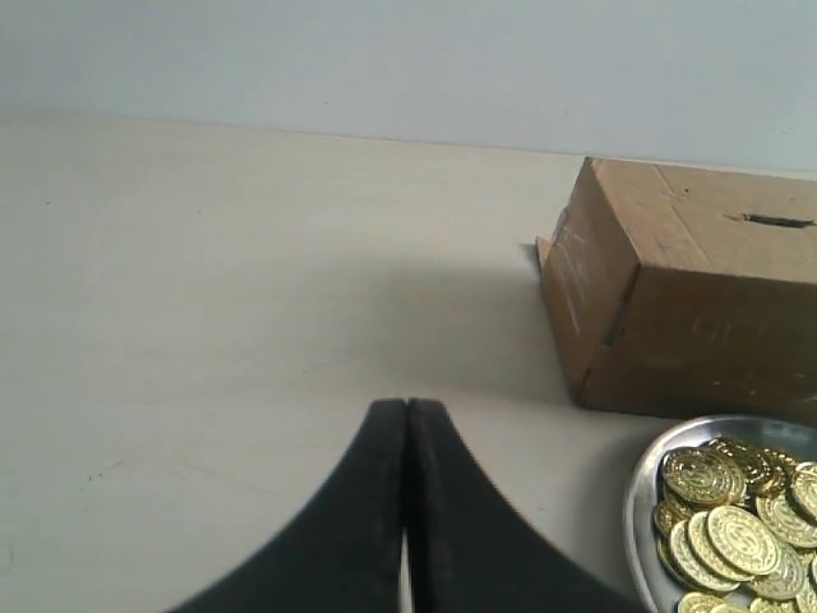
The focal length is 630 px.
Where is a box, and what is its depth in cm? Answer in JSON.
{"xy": [679, 271], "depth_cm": 31.2}
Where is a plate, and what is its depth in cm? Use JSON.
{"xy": [659, 593], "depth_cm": 27.7}
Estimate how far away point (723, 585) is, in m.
0.283
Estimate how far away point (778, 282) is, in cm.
31.5
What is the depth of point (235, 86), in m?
0.626
